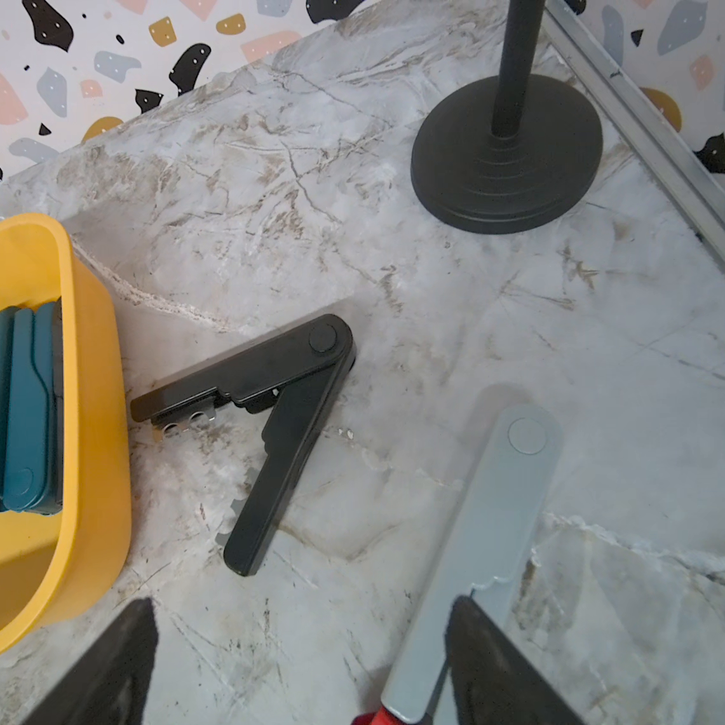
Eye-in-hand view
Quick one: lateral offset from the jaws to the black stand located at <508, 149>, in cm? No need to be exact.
13 centimeters right.
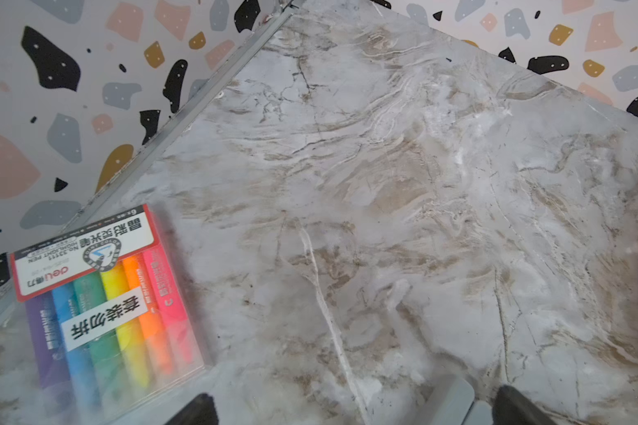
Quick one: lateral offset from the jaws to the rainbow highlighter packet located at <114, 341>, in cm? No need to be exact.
16 centimeters left.
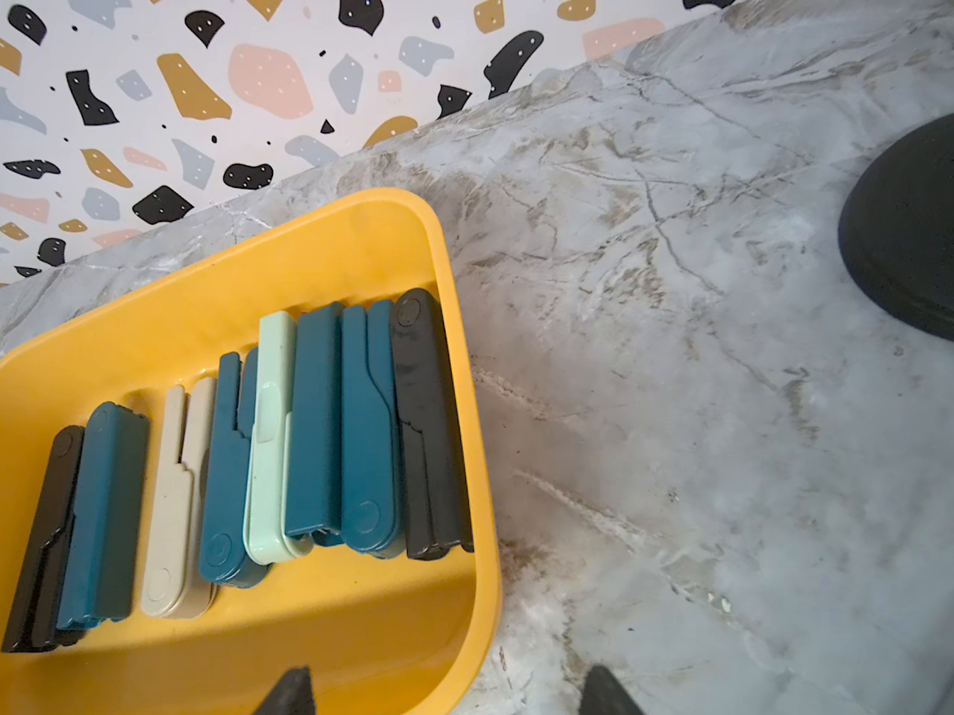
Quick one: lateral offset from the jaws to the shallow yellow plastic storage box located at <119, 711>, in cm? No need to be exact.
20 centimeters left.
